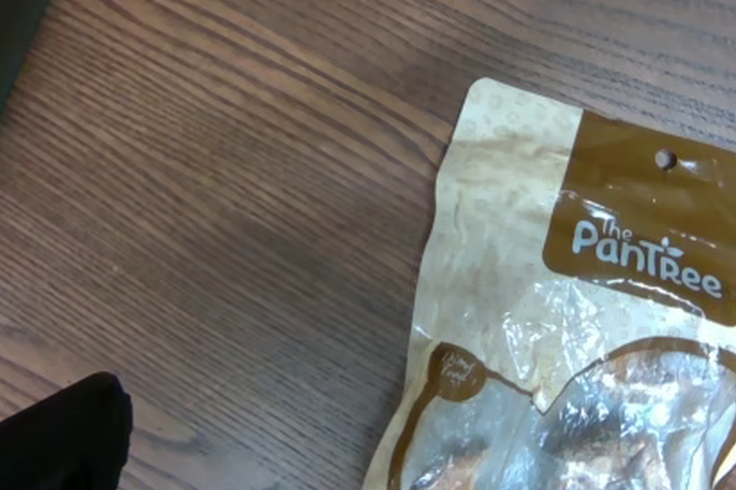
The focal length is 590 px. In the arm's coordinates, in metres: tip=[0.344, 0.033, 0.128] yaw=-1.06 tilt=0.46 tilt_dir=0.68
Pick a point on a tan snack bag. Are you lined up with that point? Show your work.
Tan snack bag: pixel (647, 264)
Spot straight below the gripper: (451, 294)
Offset right in the image ≈ 0.067 m
Offset up in the image ≈ 0.013 m
Image right, in the arm's axes = (cos(yaw), sin(yaw)) = (cos(-1.06), sin(-1.06)) = (0.489, -0.872)
Image up, in the arm's axes = (-sin(yaw), cos(yaw)) = (0.872, 0.489)
Move = offset right × image right + offset up × image up = 0.067 × (0.489, -0.872) + 0.013 × (0.872, 0.489) = (0.044, -0.052) m
Goal = tip + move = (0.344, 0.033) + (0.044, -0.052) = (0.388, -0.019) m
Length of the move = √(0.044² + (-0.052)²) = 0.068 m
Lined up (within 0.02 m)? 0.068 ≥ 0.02, so no
